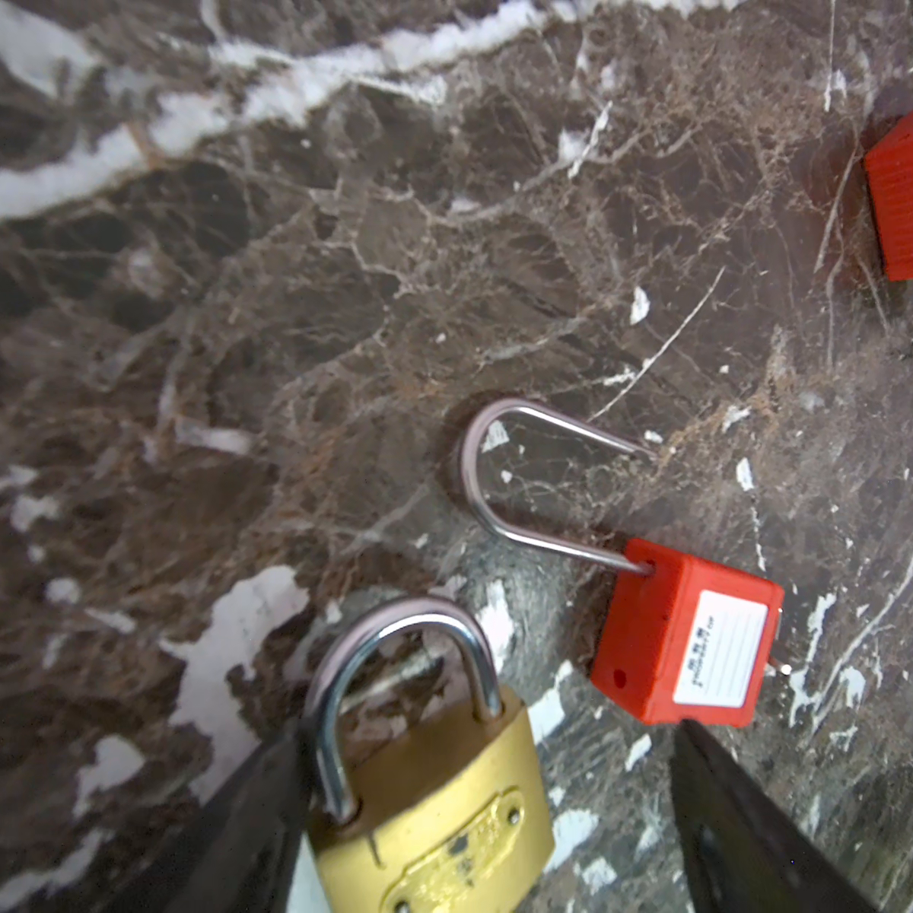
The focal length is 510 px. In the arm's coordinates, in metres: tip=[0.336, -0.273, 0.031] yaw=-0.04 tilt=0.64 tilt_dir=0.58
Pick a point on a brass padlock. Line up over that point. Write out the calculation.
Brass padlock: pixel (438, 796)
Going straight down, the gripper lands at: (428, 692)
Gap right in the picture ≈ -0.006 m
Gap up in the picture ≈ -0.009 m
Picture right, in the arm's axes = (cos(yaw), sin(yaw)) = (cos(-0.04), sin(-0.04)) = (0.999, -0.040)
Picture up, in the arm's axes = (-sin(yaw), cos(yaw)) = (0.040, 0.999)
Move = gap right × picture right + gap up × picture up = -0.006 × (0.999, -0.040) + (-0.009) × (0.040, 0.999) = (-0.006, -0.009) m
Goal = tip + move = (0.336, -0.273) + (-0.006, -0.009) = (0.330, -0.282) m
Length of the move = √((-0.006)² + (-0.009)²) = 0.011 m
Already lined up (within 0.02 m)? 0.011 < 0.02, so yes
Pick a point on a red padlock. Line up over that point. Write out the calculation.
Red padlock: pixel (689, 633)
Going straight down, the gripper lands at: (428, 692)
Gap right in the picture ≈ 0.061 m
Gap up in the picture ≈ 0.006 m
Picture right, in the arm's axes = (cos(yaw), sin(yaw)) = (cos(-0.04), sin(-0.04)) = (0.999, -0.040)
Picture up, in the arm's axes = (-sin(yaw), cos(yaw)) = (0.040, 0.999)
Move = gap right × picture right + gap up × picture up = 0.061 × (0.999, -0.040) + 0.006 × (0.040, 0.999) = (0.061, 0.004) m
Goal = tip + move = (0.336, -0.273) + (0.061, 0.004) = (0.397, -0.269) m
Length of the move = √(0.061² + 0.004²) = 0.061 m
Already lined up (within 0.02 m)? 0.061 ≥ 0.02, so no
